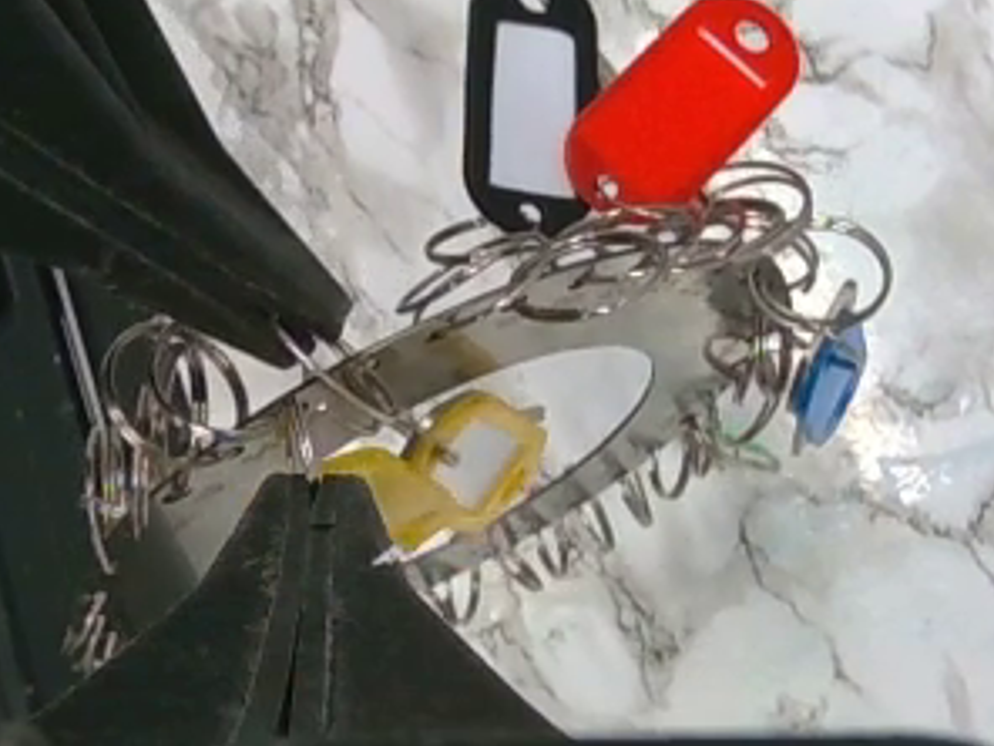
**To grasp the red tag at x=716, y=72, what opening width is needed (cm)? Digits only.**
2.2

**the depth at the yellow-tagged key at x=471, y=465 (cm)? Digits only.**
19.7

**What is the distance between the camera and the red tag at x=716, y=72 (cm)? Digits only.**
21.3

